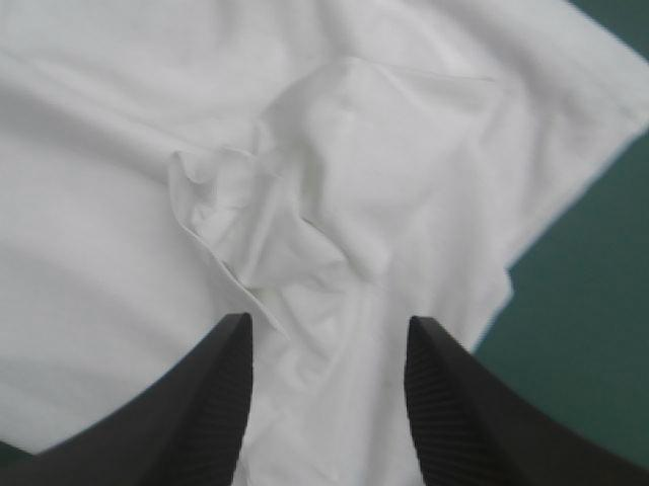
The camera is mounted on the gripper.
Measured only along the gripper's pointing direction, how far away from the fingertips is the T-shirt located at <285, 224>? Report lengths in millimeters. Roughly 130 millimeters
How far must the arm move sideways so the gripper is aligned with the T-shirt located at <285, 224>? Report lengths in millimeters. 21 millimeters to the left
